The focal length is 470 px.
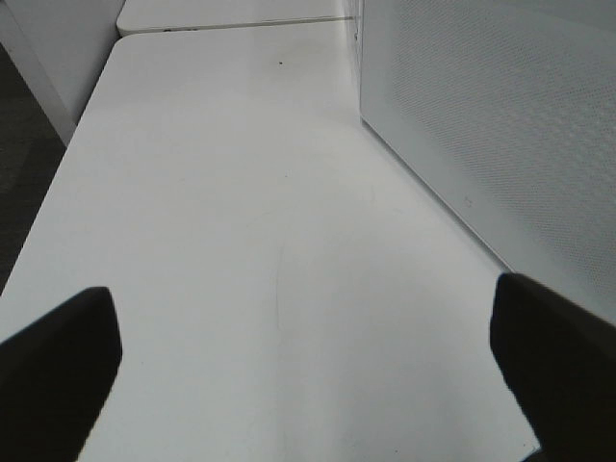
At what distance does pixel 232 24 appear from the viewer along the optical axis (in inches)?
27.83

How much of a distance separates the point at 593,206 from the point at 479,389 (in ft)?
0.509

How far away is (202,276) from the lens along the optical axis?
0.434 m

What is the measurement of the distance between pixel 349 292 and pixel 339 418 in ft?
0.342

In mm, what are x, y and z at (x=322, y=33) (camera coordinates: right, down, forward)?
(24, -251, 677)

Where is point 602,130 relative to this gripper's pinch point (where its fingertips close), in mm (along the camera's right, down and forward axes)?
(168, -77, 151)

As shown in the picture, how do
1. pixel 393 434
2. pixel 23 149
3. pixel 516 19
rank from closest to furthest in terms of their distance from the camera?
1. pixel 516 19
2. pixel 393 434
3. pixel 23 149

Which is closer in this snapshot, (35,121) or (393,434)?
(393,434)

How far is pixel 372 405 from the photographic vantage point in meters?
0.353

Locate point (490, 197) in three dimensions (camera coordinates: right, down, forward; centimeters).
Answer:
(15.0, -1.0, 39.0)

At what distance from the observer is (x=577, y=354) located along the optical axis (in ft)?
0.291

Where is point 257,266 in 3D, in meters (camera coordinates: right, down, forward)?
(-0.045, 0.052, 0.437)

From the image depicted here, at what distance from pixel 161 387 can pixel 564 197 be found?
0.323 m

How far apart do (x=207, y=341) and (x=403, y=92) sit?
28.1 cm

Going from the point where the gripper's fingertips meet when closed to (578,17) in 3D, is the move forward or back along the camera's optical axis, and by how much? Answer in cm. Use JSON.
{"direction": "forward", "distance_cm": 13.6}

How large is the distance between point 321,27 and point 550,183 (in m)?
0.461

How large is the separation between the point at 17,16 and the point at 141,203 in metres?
0.226

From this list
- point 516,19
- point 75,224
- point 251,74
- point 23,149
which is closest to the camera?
point 516,19

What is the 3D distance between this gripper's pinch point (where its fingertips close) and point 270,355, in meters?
0.277

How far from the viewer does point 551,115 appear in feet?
0.983

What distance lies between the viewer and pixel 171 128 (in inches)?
22.41

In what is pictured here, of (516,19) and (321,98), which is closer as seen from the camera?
(516,19)

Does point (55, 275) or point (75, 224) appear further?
point (75, 224)

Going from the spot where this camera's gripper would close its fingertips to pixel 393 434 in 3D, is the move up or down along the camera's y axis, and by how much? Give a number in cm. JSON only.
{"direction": "down", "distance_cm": 12.8}

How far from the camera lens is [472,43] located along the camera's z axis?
0.337 meters

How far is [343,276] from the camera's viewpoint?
0.424 metres

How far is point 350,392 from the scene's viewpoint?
36.0 centimetres
